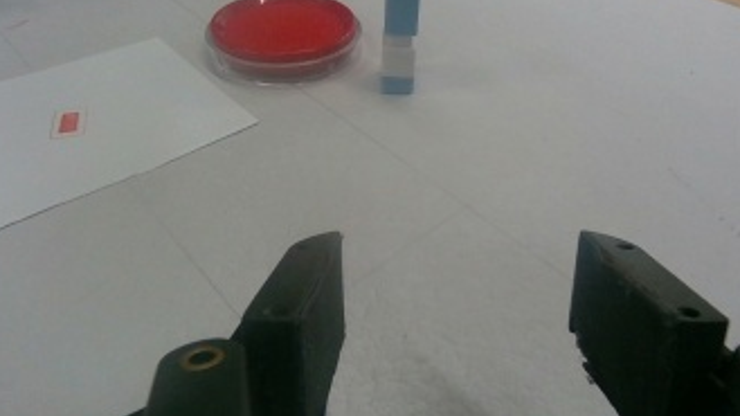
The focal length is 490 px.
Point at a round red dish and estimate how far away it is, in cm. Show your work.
Position in the image: (284, 34)
Opposite edges: (210, 38), (358, 30)
Apparent span = √((358 − 210)² + (38 − 30)²) = 148 px
Actual span ≈ 7.4 cm
Depth = focal length × actual span ÷ apparent span = 490 × 7.4 ÷ 148 = 24.5 cm
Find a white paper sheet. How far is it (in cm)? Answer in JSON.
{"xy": [52, 133], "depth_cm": 20.9}
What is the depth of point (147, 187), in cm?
19.0
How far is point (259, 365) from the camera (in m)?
0.070
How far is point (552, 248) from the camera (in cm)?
18.0
